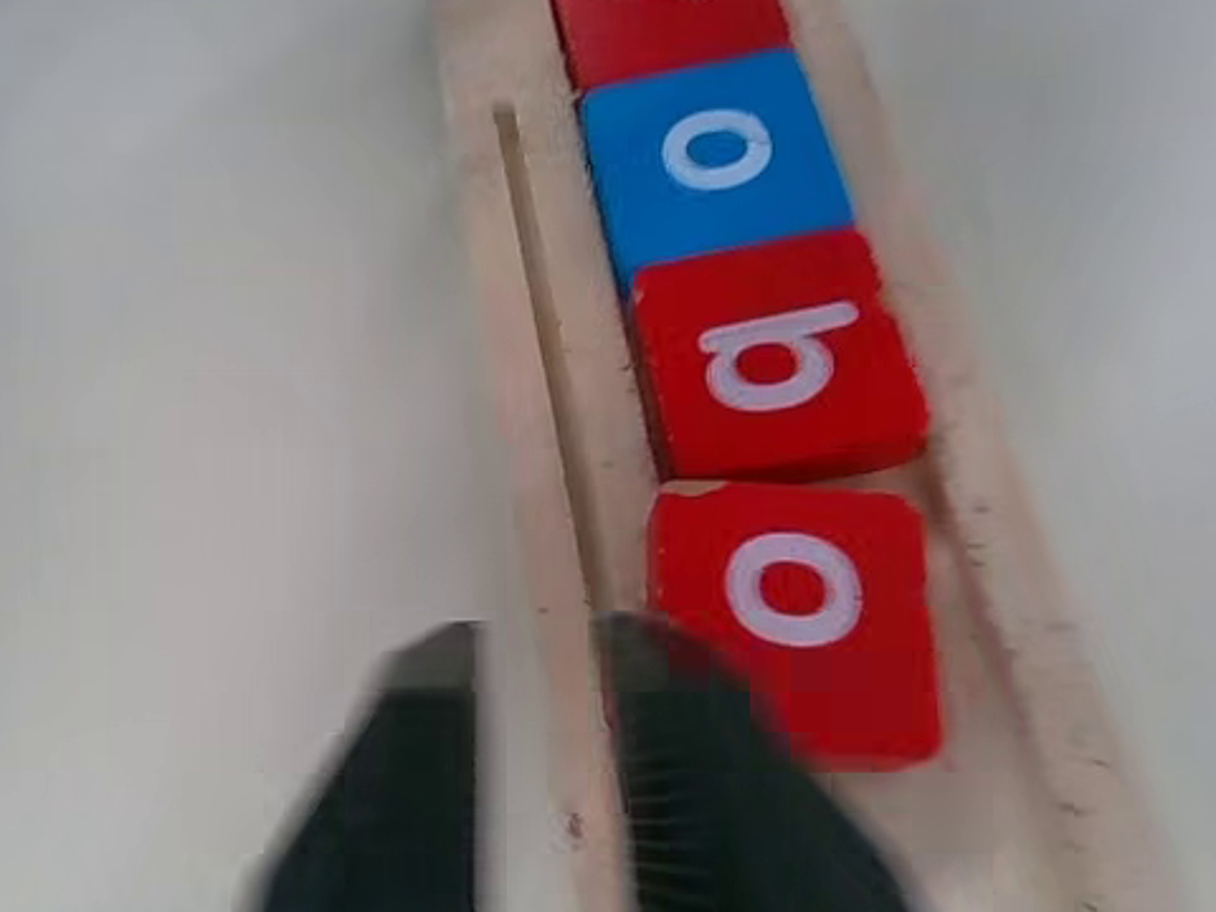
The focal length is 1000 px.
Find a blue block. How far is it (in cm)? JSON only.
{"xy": [713, 158], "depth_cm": 14.2}
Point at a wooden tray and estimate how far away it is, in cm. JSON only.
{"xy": [1022, 847], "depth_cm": 11.2}
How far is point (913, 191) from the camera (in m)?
0.141
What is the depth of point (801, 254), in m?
0.133
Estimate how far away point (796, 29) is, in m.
0.150
